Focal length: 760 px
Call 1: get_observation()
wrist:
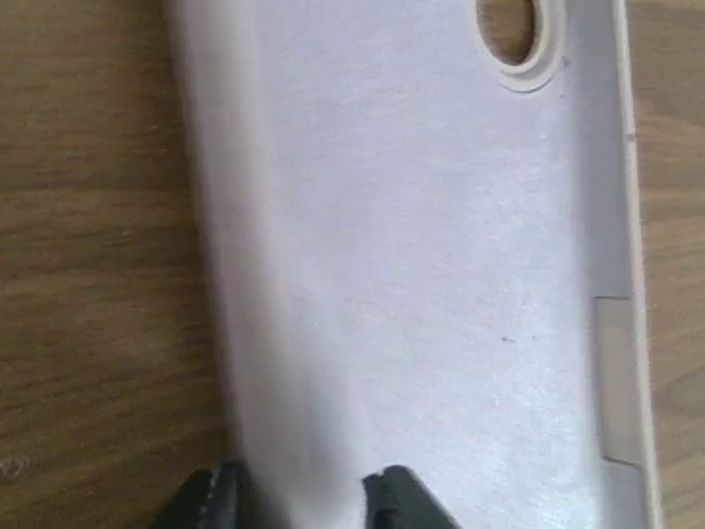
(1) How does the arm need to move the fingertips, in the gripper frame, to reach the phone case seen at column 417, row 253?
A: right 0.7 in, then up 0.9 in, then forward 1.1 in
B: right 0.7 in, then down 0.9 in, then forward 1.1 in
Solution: A: right 0.7 in, then up 0.9 in, then forward 1.1 in
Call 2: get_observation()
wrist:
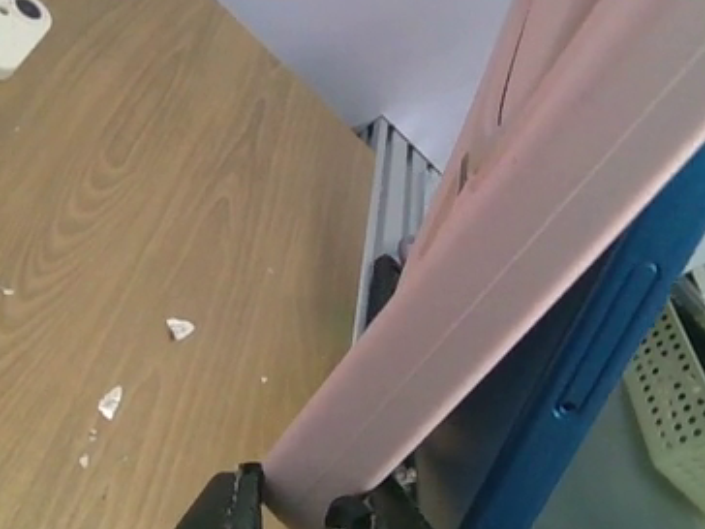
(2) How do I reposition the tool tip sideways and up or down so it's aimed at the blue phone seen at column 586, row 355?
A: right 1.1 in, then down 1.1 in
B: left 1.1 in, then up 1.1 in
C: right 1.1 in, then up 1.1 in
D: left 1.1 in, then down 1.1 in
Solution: C: right 1.1 in, then up 1.1 in
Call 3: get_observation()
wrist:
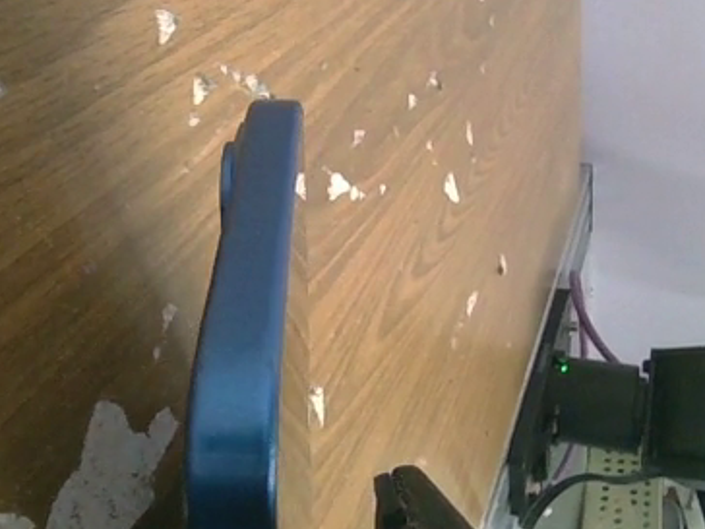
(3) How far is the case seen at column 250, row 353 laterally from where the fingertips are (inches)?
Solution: left 0.2 in
